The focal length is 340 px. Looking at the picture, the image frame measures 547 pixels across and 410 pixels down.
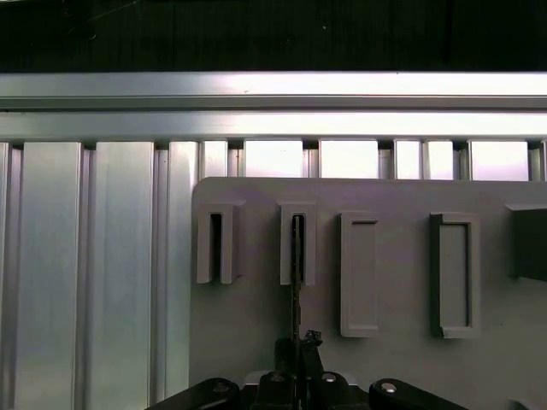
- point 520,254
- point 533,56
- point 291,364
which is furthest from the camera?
point 533,56

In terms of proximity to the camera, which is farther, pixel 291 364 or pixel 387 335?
pixel 387 335

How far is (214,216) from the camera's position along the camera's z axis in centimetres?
14.9

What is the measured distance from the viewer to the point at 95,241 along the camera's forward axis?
0.177 meters

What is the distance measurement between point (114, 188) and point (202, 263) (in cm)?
7.1

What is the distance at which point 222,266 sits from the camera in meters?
0.145

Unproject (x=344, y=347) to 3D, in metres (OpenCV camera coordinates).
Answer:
(0.036, 0.068, 0.167)

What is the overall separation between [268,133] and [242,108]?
0.020m

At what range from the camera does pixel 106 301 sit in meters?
0.176

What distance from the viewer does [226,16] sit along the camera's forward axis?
3.294 feet

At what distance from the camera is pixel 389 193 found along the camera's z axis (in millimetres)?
170

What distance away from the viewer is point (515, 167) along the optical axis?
17.5 centimetres

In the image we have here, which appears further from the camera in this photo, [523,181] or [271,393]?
[523,181]

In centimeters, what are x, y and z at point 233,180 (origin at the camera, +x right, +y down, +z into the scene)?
(-2.0, -1.5, 17.2)

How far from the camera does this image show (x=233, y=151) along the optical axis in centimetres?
18.0

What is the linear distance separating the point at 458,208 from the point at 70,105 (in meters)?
0.210

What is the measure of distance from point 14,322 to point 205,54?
97.8cm

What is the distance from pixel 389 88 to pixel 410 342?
5.14 inches

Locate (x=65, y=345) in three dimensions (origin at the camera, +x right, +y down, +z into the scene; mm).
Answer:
(-108, 71, 175)

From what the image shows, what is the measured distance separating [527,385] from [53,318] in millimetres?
243

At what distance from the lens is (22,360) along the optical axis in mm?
176

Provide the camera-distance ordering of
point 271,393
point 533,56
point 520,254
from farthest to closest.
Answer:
point 533,56 > point 520,254 > point 271,393
